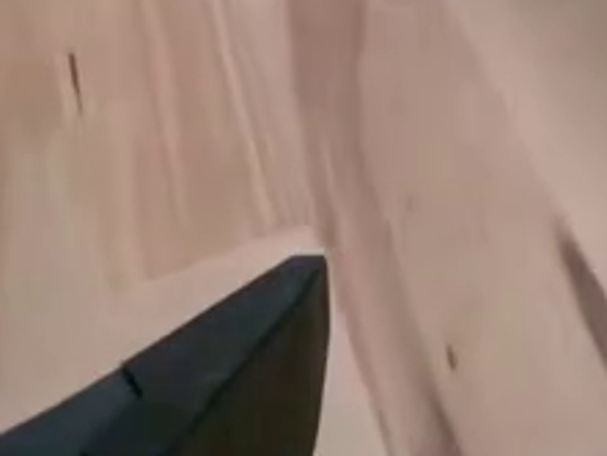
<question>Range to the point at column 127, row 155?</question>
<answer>Roughly 0.193 m</answer>
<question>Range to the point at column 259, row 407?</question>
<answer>Roughly 0.079 m</answer>
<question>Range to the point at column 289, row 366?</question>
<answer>Roughly 0.087 m</answer>
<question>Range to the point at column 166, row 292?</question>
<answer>Roughly 0.173 m</answer>
